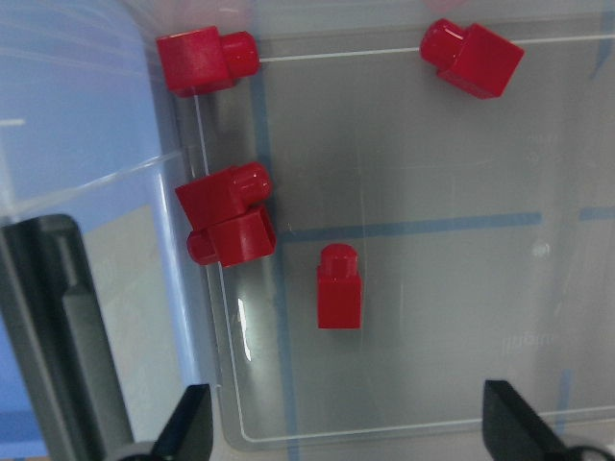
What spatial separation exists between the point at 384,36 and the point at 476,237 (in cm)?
17.0

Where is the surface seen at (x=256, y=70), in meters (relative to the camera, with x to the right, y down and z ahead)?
(-0.037, -0.106, 0.295)

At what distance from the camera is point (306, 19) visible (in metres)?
0.310

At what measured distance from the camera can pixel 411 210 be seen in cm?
35.0

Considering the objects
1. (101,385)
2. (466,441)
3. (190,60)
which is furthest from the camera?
(466,441)

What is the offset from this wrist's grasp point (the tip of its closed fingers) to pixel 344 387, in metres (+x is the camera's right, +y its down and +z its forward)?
(0.017, 0.079, 0.225)

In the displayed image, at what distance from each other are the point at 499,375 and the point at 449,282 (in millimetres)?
101

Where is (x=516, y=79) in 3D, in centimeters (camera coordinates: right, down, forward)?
(15.0, -11.1, 32.6)

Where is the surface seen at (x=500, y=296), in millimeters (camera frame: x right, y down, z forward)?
(157, 56, 371)

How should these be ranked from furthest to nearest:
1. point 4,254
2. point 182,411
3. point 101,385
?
1. point 101,385
2. point 4,254
3. point 182,411

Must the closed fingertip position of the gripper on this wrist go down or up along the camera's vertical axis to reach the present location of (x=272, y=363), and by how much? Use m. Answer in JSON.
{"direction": "down", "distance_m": 0.055}

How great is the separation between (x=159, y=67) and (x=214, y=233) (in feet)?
0.398

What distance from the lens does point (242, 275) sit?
0.356 meters

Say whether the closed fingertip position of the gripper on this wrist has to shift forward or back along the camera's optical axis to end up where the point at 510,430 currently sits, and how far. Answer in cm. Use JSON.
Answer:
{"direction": "back", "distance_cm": 3.5}

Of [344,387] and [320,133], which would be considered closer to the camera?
[320,133]

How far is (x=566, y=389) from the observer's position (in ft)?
1.305

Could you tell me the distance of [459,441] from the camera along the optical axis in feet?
1.331

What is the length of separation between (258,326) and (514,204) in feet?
0.747

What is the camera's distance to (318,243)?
35.3 centimetres

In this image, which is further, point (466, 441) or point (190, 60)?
point (466, 441)

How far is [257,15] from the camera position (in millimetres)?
307

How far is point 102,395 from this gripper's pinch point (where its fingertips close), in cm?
9.9

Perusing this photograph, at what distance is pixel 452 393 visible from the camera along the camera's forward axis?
0.393 meters

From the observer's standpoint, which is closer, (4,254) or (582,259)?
(4,254)

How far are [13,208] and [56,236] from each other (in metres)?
0.019

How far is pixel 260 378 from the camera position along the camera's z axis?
380 millimetres

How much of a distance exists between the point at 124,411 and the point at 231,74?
208 mm
